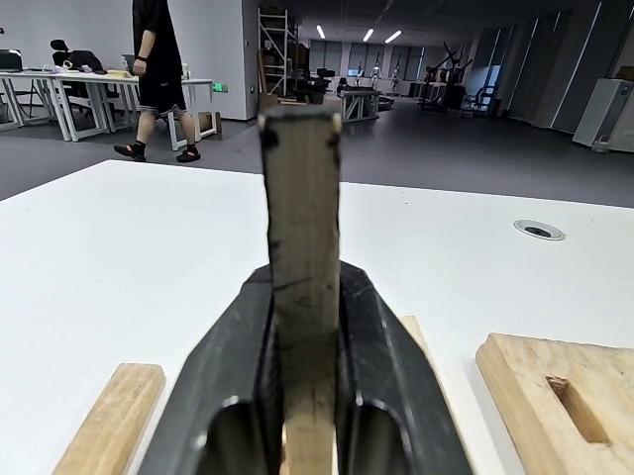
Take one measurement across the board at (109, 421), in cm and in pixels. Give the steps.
Actual size ≈ 2.8 cm
Opposite edges: (90, 410), (138, 439)
Size in the image = √((138 - 90)² + (439 - 410)²) = 56 px
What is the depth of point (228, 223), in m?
0.361
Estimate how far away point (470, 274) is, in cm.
29.9
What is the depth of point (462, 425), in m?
0.165
